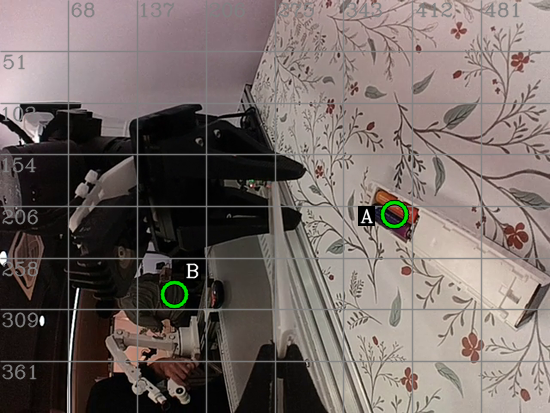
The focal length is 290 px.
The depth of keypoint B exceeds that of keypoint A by 96.9 in.
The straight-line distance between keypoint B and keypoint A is 111.1 in.
